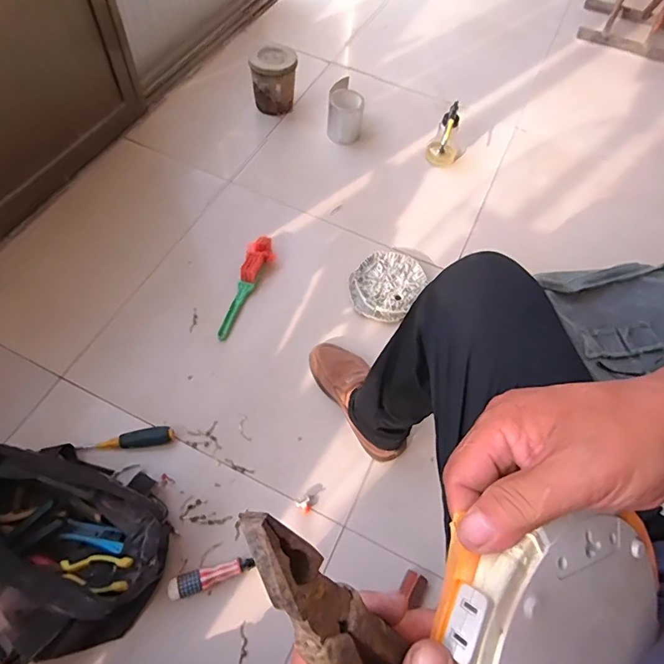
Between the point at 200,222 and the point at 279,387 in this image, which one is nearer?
the point at 279,387

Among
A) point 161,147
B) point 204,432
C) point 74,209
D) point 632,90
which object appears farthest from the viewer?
point 632,90

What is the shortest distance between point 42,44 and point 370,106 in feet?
2.56

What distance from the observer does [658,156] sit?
1.25 meters

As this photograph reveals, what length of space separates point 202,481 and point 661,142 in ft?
4.89

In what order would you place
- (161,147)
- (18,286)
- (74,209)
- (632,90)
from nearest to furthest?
1. (18,286)
2. (74,209)
3. (161,147)
4. (632,90)

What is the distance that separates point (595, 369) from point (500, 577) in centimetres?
79.6

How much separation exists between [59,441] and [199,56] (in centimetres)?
114.9

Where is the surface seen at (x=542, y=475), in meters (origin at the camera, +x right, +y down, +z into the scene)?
(0.091, 0.062, 0.195)

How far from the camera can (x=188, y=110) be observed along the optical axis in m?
1.19

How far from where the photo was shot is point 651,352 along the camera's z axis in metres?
0.94

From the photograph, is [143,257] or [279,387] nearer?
[279,387]

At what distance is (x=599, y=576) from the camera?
21.8 centimetres

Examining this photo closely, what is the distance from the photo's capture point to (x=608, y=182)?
119.2 centimetres

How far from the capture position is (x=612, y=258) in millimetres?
1064

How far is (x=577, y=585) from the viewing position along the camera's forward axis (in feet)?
0.68

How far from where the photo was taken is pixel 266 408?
854 mm

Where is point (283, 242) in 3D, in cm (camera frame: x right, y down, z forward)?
(-11.0, -20.0, 101.3)

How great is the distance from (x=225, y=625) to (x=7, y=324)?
0.68 m

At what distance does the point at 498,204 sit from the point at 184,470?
1003 mm

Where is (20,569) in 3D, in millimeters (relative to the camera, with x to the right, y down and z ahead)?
(-419, 319, 606)

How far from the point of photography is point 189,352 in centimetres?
88.9

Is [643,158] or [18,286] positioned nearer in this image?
[18,286]
